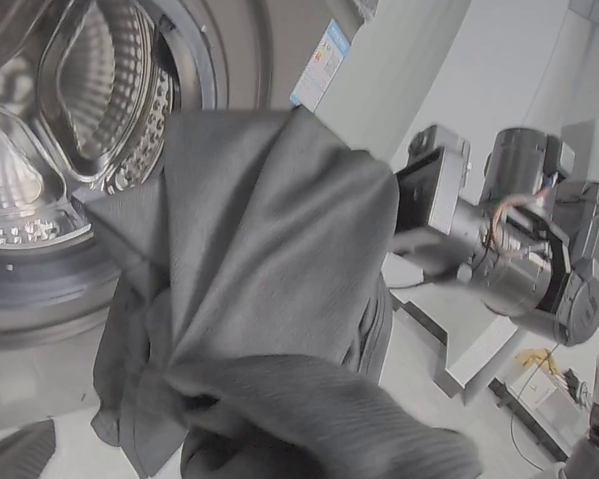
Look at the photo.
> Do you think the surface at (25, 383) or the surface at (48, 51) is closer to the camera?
surface at (25, 383)
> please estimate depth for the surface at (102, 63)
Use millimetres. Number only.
434
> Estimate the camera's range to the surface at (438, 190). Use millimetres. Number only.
176
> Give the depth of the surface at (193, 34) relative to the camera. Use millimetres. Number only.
248
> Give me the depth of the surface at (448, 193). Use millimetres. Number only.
178
